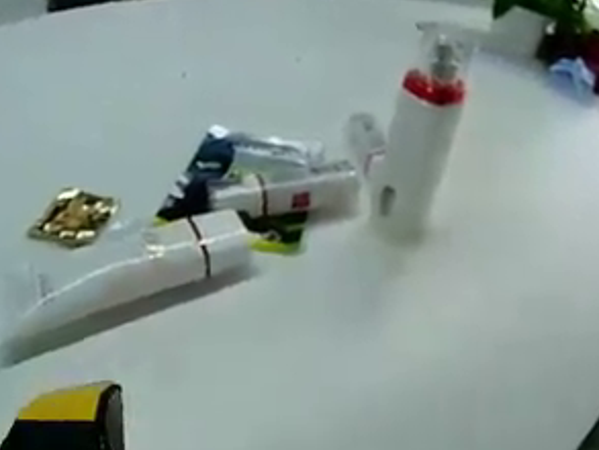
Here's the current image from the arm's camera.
Camera-to-white bottle @ column 428, row 109 range? Answer: ~28.4 cm
Give me the width of the white bottle @ column 428, row 109, please. Answer: ~4.6 cm
